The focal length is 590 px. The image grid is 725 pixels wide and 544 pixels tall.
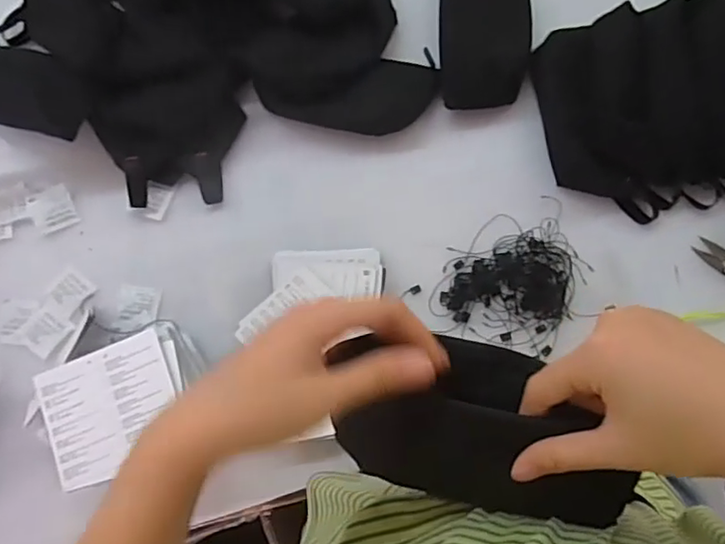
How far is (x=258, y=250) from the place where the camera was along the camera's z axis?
614mm

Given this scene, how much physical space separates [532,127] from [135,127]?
39.8 centimetres

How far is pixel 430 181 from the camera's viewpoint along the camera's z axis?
0.606m

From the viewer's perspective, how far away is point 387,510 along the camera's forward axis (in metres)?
0.367

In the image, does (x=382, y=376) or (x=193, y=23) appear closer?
(x=382, y=376)

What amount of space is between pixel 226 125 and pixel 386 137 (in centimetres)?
16.4

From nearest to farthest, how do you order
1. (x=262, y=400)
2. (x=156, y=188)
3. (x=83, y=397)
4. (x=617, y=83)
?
(x=262, y=400), (x=83, y=397), (x=617, y=83), (x=156, y=188)

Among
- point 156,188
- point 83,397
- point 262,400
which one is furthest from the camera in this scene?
point 156,188

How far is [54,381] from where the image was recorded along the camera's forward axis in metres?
0.488

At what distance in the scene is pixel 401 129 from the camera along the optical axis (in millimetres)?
619

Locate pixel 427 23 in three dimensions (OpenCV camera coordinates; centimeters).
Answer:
(7.1, -26.7, 61.6)

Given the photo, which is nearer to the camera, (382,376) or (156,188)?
(382,376)

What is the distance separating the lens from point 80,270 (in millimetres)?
605

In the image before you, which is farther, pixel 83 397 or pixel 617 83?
pixel 617 83

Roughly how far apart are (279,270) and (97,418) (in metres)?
0.196

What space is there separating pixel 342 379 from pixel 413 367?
3.6 centimetres

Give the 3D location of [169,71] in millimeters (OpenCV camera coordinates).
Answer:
(-178, -187, 552)

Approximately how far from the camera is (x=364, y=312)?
1.017ft

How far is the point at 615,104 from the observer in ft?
1.824

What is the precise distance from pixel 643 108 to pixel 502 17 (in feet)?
0.585

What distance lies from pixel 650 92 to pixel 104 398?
0.554m

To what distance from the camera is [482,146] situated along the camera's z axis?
0.601m

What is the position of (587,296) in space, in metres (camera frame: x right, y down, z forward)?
(0.222, 0.024, 0.566)
